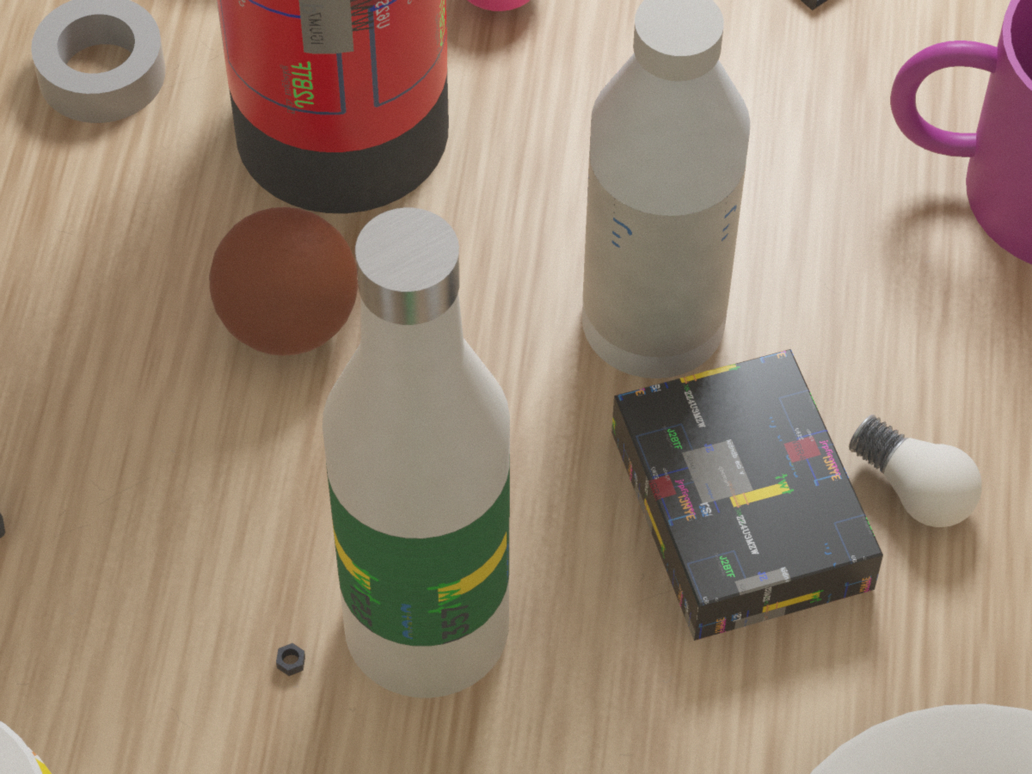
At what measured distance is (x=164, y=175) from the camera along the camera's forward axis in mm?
1056

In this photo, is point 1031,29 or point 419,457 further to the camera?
point 1031,29

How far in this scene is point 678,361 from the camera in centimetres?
99.6

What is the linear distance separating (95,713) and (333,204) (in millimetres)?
235

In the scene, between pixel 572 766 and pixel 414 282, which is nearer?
pixel 414 282

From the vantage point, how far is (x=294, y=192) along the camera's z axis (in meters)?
1.039

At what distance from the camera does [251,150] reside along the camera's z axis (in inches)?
40.85

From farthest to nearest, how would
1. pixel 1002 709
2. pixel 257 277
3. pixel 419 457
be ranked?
pixel 257 277
pixel 1002 709
pixel 419 457

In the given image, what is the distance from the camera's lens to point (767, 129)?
107.0cm

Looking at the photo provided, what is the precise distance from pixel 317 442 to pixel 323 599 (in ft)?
0.223

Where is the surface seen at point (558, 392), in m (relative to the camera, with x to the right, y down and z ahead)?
(0.016, 0.002, 0.999)

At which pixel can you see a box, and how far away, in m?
(745, 494), 0.943 m

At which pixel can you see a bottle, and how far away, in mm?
(418, 471), 805 mm

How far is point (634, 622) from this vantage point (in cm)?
94.5

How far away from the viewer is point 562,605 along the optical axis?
0.949 m

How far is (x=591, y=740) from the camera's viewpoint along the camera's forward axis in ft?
3.017

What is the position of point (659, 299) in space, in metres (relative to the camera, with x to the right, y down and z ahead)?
(0.053, -0.032, 0.958)

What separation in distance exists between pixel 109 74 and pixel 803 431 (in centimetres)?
32.4

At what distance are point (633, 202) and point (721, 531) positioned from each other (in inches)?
4.85
